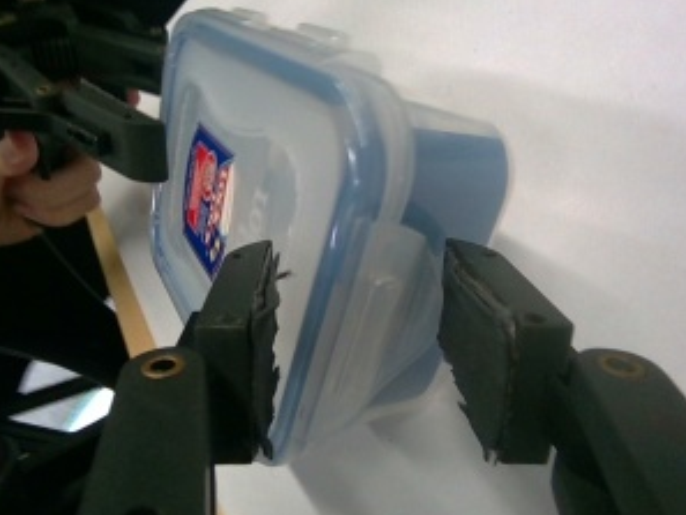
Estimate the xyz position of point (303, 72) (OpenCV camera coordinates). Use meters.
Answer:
(-0.008, -0.035, 0.095)

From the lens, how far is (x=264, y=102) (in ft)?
0.363

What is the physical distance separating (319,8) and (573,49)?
15.4cm

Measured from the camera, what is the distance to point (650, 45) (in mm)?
152

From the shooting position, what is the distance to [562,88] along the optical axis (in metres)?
0.163

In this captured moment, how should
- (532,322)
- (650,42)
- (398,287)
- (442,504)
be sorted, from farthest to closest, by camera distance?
(650,42) → (442,504) → (398,287) → (532,322)

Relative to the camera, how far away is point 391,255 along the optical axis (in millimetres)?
91

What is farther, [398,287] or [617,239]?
[617,239]

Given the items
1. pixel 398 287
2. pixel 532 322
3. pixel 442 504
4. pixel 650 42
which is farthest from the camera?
pixel 650 42

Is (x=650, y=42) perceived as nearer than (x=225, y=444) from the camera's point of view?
No

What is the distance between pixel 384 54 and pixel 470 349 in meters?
0.173

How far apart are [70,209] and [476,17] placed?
0.209 m

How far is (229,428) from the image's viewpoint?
7.2 centimetres

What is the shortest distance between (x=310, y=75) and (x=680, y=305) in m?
0.098

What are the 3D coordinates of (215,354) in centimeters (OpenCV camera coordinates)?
(-1.8, 1.3, 6.8)

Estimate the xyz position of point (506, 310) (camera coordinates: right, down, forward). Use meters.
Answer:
(0.024, 0.008, 0.075)

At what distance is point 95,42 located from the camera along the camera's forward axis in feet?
0.655

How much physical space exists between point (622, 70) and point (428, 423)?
119 millimetres

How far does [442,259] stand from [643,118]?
84 mm

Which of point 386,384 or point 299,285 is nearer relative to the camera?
point 299,285

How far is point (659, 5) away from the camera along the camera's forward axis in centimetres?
15.7

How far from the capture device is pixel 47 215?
0.245 metres

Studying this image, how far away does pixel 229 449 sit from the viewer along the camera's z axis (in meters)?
0.073
